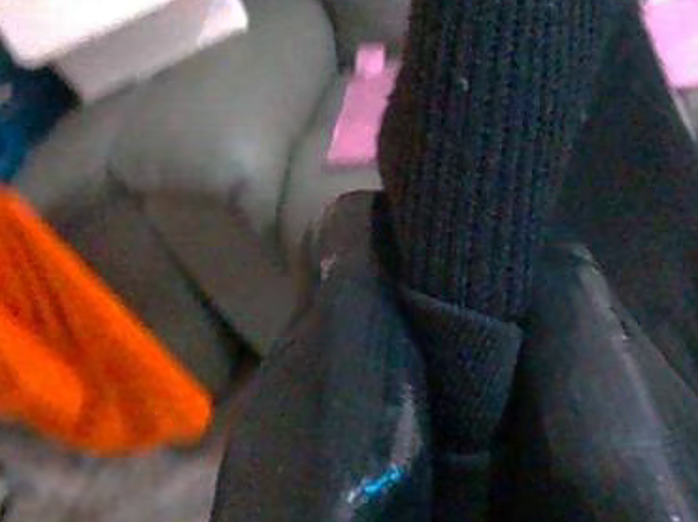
**Question:** What's the camera's distance to the spot at pixel column 234, row 479?
**Answer:** 6.3 cm

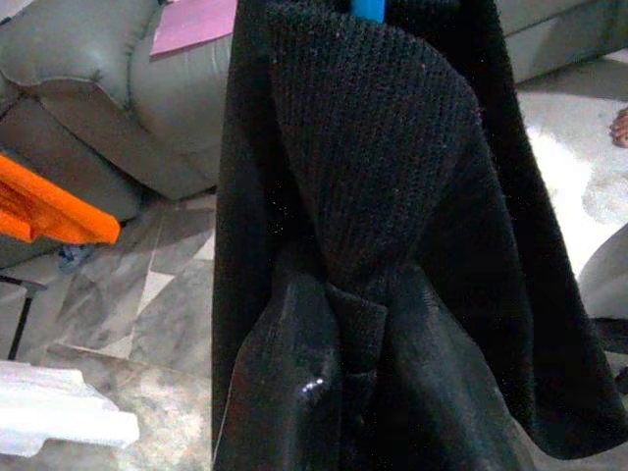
**Question:** What's the camera's distance to the spot at pixel column 476, row 168?
**Answer:** 7.8 cm

